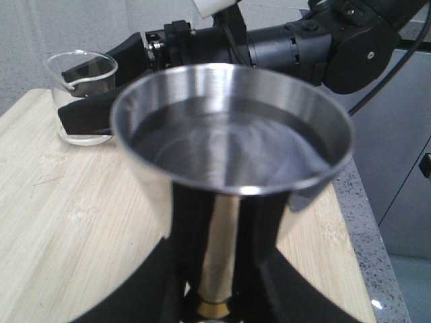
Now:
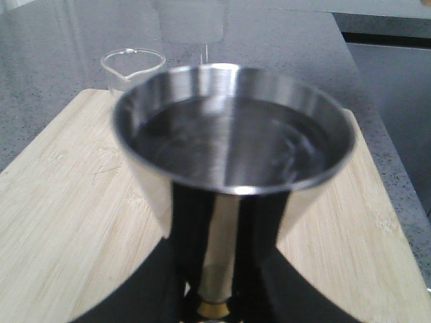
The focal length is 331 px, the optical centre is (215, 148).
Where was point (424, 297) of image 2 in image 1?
[366, 310]
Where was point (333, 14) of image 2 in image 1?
[301, 10]
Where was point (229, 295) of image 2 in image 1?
on the gripper
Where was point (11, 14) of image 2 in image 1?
out of view
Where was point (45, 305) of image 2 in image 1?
out of view
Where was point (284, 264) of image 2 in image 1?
on the gripper
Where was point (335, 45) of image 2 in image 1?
hidden
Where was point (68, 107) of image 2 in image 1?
[12, 109]
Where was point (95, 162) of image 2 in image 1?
[36, 171]
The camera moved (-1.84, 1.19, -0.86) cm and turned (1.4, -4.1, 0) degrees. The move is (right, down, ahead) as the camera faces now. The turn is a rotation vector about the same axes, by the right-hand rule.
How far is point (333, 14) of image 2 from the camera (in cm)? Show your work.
Same point in image 1: (301, 10)
Lens distortion: small
With the camera's turn undone = (301, 10) rotated by (-1.4, 4.1, 0) degrees = (326, 17)
Parallax in x = 326 − 333 = -7 px, too small to triangulate
Depth by eye ≈ 69.1 cm
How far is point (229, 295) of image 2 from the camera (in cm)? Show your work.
Same point in image 1: it moves with the camera, so can't triangulate
Depth by eye ≈ 7.9 cm
